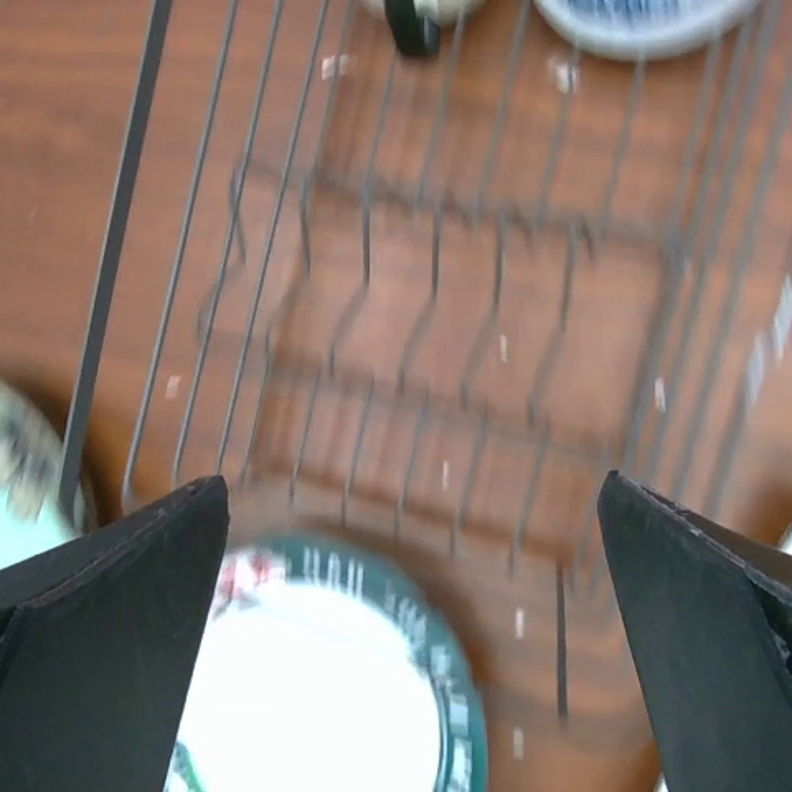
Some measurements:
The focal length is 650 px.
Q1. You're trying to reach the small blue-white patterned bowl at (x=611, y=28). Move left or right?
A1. Right

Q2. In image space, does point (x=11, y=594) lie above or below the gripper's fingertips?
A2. Below

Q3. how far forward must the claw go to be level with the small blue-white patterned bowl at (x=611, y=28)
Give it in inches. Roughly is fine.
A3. 9 in

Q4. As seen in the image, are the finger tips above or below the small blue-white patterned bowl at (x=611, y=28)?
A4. Below

